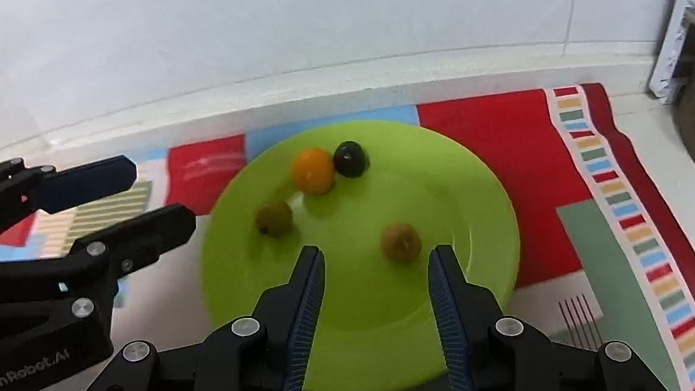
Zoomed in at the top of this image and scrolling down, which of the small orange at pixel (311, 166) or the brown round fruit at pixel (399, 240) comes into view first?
the small orange

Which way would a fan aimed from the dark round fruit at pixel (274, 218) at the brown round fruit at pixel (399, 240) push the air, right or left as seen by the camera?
right

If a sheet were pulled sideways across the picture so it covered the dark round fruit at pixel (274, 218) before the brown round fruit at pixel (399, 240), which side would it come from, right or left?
left

